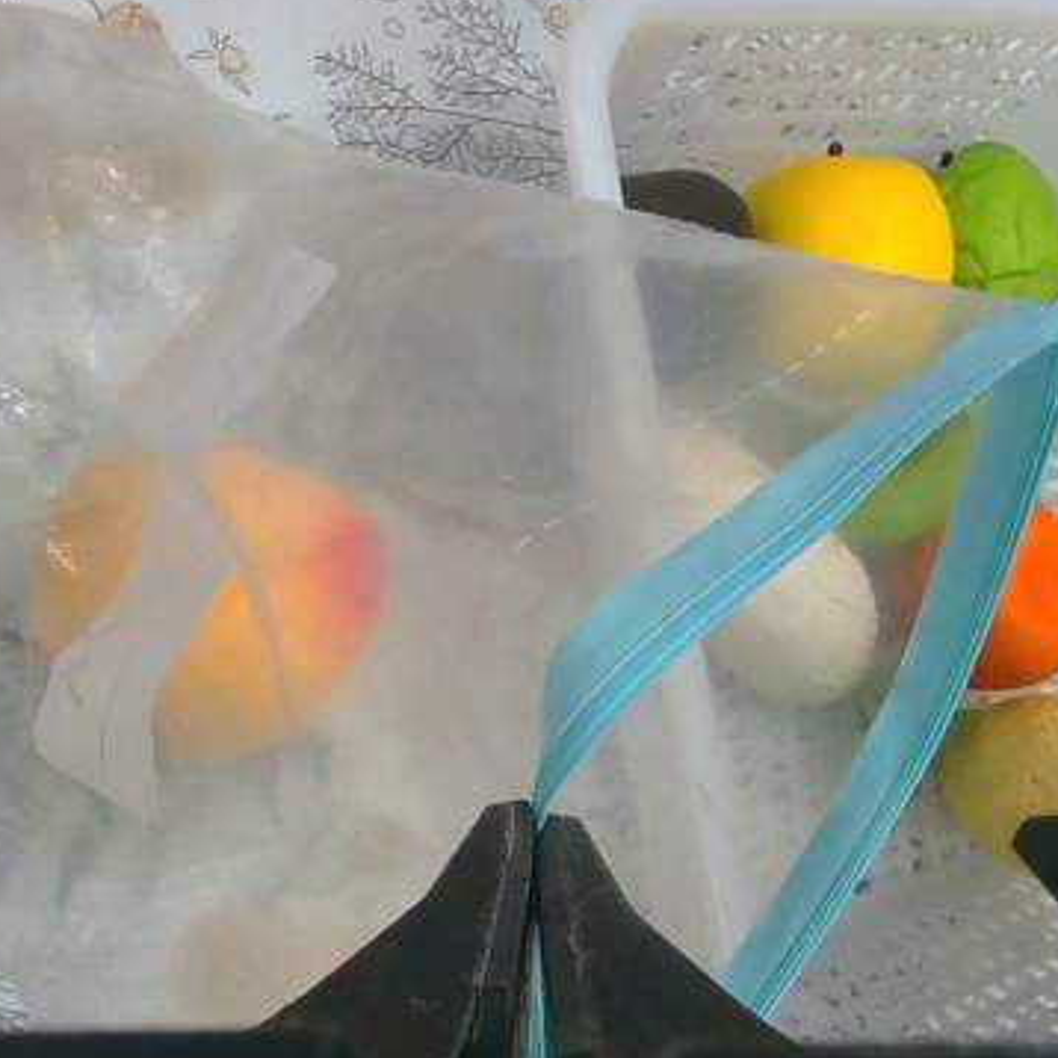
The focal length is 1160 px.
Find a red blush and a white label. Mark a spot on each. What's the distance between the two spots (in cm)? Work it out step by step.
Red blush: at (344, 565), depth ≈ 32.3 cm
White label: at (110, 690), depth ≈ 31.1 cm
Offset across the image ≈ 7.0 cm
Depth offset = 32.3 − 31.1 = 1.2 cm
Straight-line distance = √(offset across the image² + depth offset²) = √(7.0² + 1.2²) = 7.1 cm
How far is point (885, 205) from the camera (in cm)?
35.6
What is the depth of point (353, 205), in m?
0.324
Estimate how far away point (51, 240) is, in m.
0.315
